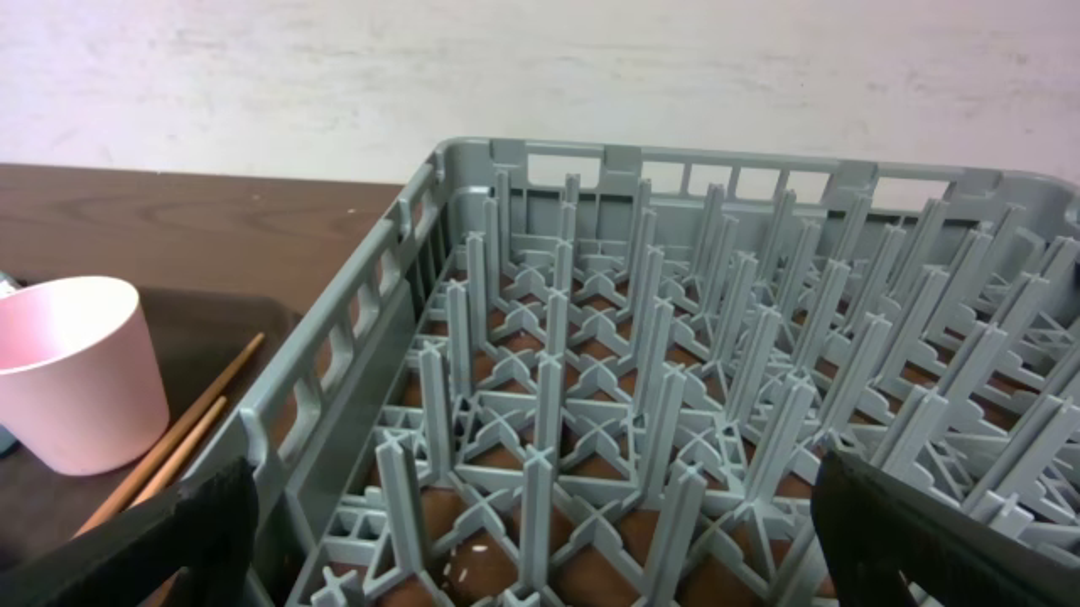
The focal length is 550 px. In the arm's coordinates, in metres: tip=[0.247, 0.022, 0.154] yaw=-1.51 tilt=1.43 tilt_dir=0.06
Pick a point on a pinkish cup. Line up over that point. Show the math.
Pinkish cup: pixel (85, 410)
Spot straight below the gripper: below the image
Offset right in the image ≈ -0.214 m
Offset up in the image ≈ 0.126 m
Image right, in the arm's axes = (cos(yaw), sin(yaw)) = (cos(-1.51), sin(-1.51)) = (0.061, -0.998)
Image up, in the arm's axes = (-sin(yaw), cos(yaw)) = (0.998, 0.061)
Move = offset right * image right + offset up * image up = -0.214 * (0.061, -0.998) + 0.126 * (0.998, 0.061) = (0.113, 0.221) m
Goal = tip + move = (0.247, 0.022) + (0.113, 0.221) = (0.360, 0.243) m
Distance to move = sqrt(0.113^2 + 0.221^2) = 0.248 m
Lined up before moving (within 0.02 m)? 0.248 >= 0.02, so no
